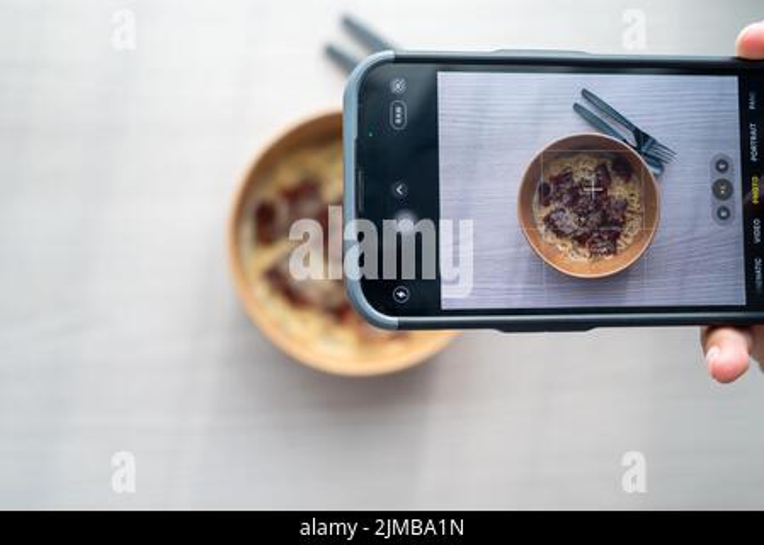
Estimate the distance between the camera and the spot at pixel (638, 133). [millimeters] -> 719 millimetres
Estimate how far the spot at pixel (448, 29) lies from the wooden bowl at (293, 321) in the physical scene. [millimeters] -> 238 millimetres
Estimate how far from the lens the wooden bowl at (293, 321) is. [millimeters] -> 893 millimetres
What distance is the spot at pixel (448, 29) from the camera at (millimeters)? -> 908 millimetres
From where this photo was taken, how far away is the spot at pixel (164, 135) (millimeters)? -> 901 millimetres
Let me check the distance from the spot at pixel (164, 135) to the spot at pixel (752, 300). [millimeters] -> 427 millimetres
